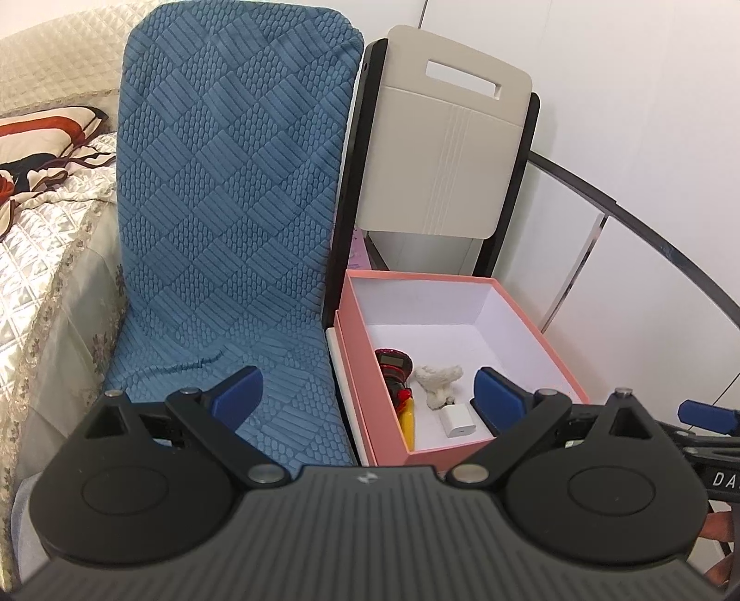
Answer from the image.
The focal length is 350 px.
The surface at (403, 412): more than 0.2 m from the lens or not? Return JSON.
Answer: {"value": true}
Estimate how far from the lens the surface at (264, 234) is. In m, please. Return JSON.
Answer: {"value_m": 0.531}
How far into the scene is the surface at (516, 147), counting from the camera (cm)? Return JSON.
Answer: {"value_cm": 57.9}
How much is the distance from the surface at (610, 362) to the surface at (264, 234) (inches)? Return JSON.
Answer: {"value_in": 25.0}
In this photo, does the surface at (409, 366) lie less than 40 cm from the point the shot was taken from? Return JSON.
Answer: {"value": false}
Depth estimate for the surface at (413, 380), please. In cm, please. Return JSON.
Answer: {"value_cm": 56.1}
